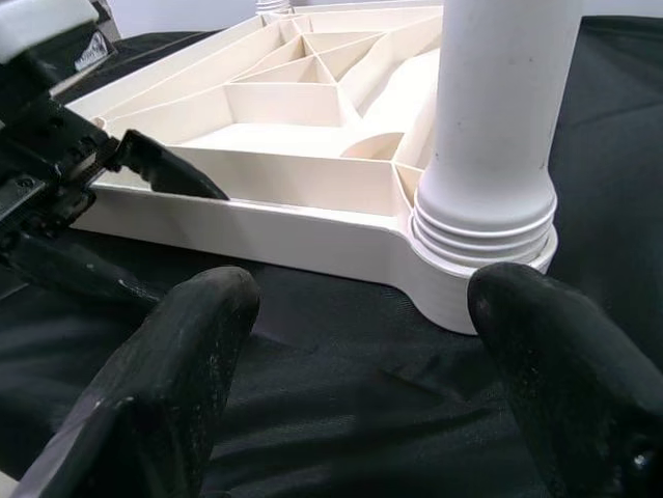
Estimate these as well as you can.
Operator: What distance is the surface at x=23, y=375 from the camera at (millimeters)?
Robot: 176 mm
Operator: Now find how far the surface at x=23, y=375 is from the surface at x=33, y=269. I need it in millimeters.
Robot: 45 mm
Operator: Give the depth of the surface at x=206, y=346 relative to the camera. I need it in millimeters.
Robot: 70 mm
